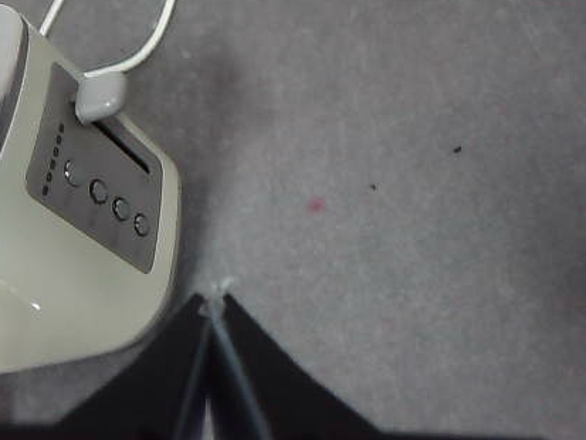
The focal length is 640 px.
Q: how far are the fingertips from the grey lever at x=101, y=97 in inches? It measures 8.6 in.
